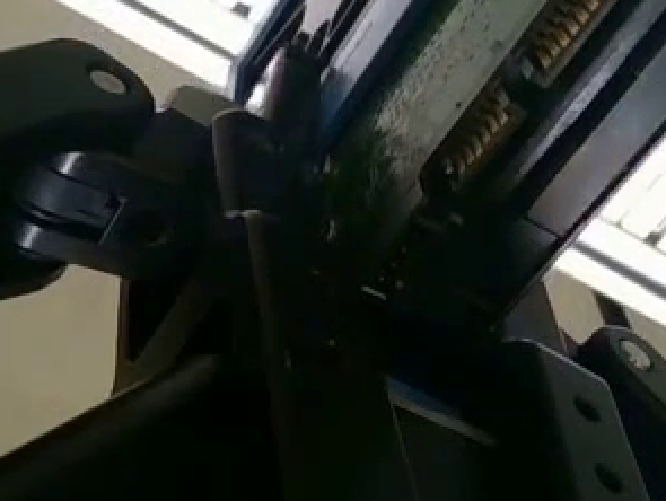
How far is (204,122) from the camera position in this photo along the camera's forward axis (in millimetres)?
126

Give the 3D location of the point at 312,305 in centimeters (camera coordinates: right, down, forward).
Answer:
(-0.2, 0.5, 9.2)

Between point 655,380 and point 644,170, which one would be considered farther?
point 644,170

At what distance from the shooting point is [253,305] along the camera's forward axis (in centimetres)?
8.9

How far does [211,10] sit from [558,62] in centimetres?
32.1

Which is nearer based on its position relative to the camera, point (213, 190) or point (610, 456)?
point (610, 456)

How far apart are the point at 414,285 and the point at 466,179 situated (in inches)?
0.58

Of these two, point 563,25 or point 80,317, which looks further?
point 80,317

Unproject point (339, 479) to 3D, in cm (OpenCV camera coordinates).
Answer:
(0.1, 1.8, 7.4)

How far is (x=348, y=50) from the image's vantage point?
0.141m

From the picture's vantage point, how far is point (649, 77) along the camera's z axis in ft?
0.323

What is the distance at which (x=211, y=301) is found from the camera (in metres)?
0.097

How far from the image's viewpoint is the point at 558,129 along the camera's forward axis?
4.06 inches

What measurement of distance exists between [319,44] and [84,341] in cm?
143.5

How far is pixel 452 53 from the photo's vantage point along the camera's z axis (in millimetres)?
113

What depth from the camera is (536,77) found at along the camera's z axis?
0.335 feet

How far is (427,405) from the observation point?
10.4cm

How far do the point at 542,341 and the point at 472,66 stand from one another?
0.124ft

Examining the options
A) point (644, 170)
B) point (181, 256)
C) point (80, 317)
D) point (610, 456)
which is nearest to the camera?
point (610, 456)

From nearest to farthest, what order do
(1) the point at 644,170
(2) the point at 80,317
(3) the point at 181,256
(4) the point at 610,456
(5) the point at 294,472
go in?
(5) the point at 294,472 < (4) the point at 610,456 < (3) the point at 181,256 < (1) the point at 644,170 < (2) the point at 80,317

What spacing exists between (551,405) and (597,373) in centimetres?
2.4

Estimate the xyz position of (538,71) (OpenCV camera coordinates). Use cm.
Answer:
(2.4, -2.1, 10.2)

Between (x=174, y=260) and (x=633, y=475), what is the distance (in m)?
0.059
